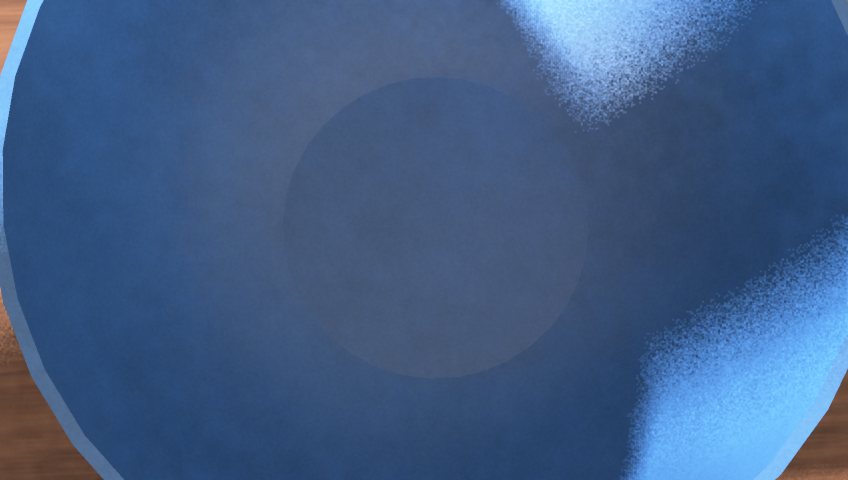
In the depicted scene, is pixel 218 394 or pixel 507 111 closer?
pixel 218 394

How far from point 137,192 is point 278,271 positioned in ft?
0.135

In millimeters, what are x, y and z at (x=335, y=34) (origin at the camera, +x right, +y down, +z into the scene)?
(-22, -50, 443)

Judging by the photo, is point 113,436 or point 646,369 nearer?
point 113,436

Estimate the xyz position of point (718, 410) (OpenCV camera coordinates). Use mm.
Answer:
(65, 38, 398)

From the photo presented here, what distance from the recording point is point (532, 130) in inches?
17.51

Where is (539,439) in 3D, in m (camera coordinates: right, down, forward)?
(0.027, 0.047, 0.423)

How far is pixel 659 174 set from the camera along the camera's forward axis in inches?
17.14

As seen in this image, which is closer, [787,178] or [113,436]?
[113,436]

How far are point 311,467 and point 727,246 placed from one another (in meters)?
0.109

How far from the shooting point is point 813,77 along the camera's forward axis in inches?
15.48

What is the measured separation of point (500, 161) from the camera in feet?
1.455

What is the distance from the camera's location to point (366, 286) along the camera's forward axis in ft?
1.439

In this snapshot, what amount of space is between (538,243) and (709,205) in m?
0.043

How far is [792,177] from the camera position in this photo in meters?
0.404

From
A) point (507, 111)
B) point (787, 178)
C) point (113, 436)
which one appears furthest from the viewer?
point (507, 111)

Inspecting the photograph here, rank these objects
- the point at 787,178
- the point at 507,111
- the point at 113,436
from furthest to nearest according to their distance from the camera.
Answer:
the point at 507,111 > the point at 787,178 > the point at 113,436

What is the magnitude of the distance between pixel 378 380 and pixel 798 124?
0.116 meters

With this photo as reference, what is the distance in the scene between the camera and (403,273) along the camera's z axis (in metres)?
0.439

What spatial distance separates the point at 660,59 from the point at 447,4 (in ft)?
0.178

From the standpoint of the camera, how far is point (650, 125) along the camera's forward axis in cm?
43.6

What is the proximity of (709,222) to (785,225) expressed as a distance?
25 millimetres

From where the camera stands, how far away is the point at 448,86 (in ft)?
1.465
